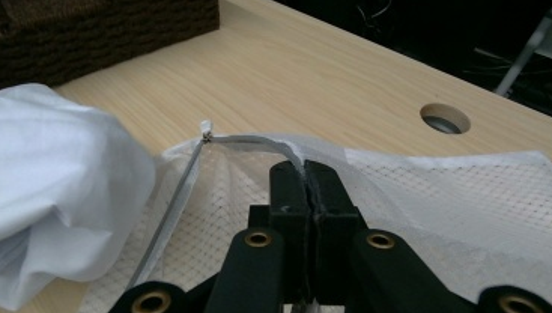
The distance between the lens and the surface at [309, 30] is 17.7in.
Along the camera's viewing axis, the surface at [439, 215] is 9.6in out.
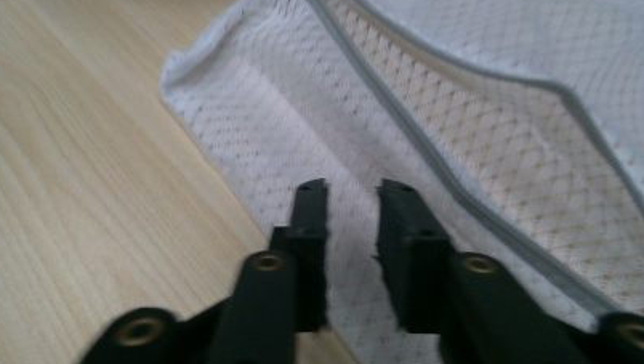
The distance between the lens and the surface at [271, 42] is 6.1in.
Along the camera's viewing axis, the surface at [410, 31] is 5.9in out.
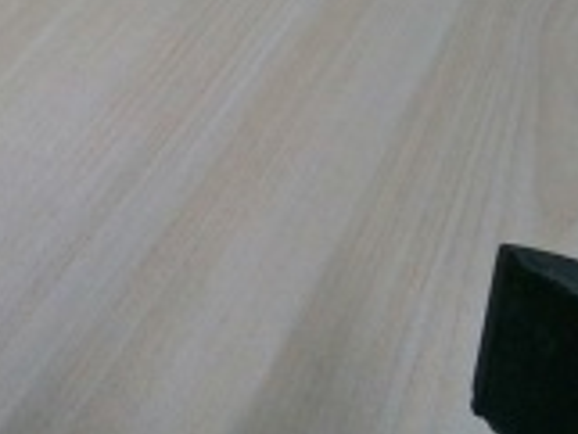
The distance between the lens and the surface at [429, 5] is 8.3in.
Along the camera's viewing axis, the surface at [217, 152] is 6.6in out.
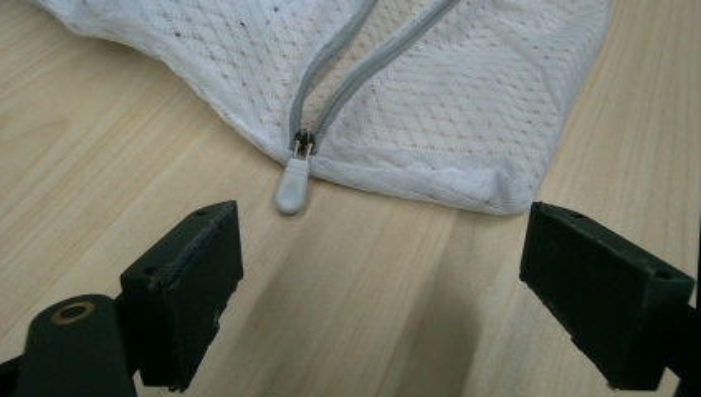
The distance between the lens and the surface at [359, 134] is 5.8in.
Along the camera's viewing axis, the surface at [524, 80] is 6.6in out.
